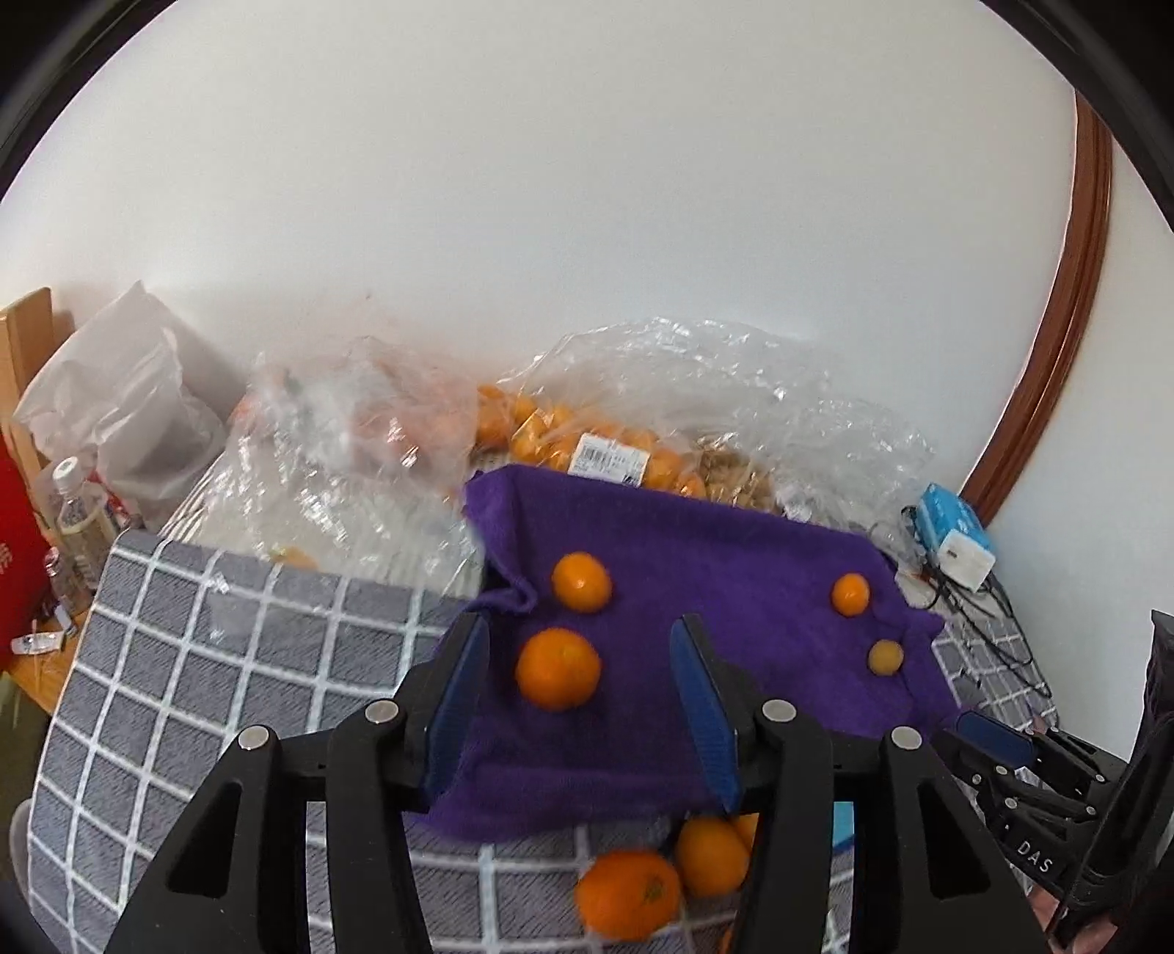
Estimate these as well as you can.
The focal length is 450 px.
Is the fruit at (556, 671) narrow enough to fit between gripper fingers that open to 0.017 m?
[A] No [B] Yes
[A] No
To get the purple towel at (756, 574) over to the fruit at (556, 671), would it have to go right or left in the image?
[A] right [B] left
[B] left
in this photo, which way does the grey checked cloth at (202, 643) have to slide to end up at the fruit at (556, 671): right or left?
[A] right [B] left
[A] right
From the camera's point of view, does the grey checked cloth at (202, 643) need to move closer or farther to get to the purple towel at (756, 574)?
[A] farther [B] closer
[A] farther
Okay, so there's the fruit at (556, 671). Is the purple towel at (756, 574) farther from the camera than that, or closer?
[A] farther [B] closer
[A] farther
